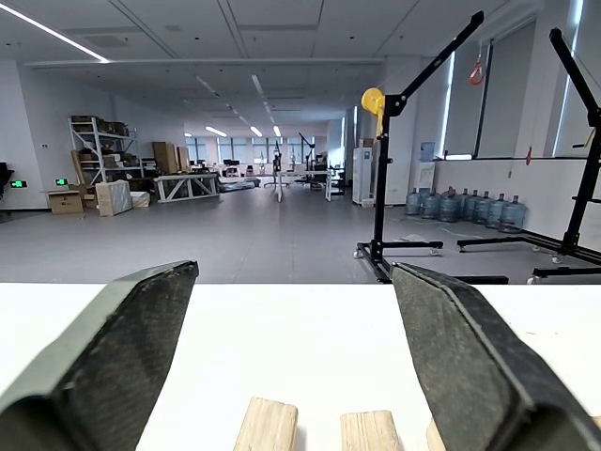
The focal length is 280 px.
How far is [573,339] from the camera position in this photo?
0.311m

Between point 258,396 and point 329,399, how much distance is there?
6.1cm

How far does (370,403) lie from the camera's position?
0.237m

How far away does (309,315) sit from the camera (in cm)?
37.0

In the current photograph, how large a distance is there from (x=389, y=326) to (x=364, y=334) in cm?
3.7

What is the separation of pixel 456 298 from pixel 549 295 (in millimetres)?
474

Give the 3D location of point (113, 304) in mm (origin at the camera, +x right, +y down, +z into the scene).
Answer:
(-40, 13, 62)

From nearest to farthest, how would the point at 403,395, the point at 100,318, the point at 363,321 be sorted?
1. the point at 100,318
2. the point at 403,395
3. the point at 363,321

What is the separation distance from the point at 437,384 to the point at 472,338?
0.78 inches

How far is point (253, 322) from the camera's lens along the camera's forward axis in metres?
0.355

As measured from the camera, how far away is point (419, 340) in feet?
0.259

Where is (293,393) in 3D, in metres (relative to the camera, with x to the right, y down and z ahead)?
(-0.006, 0.128, 0.249)

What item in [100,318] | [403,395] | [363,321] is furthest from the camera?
[363,321]

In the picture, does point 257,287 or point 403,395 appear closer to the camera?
point 403,395

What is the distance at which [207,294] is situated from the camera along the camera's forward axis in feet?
1.414

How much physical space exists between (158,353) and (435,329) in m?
0.070

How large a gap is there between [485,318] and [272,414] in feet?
0.692

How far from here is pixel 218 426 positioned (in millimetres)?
220

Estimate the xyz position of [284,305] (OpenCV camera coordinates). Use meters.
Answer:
(-0.023, 0.082, 0.392)

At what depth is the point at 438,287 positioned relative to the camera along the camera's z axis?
7.0cm

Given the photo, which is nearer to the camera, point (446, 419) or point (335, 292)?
point (446, 419)

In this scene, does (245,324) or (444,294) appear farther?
(245,324)

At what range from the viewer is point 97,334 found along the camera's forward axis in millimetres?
55
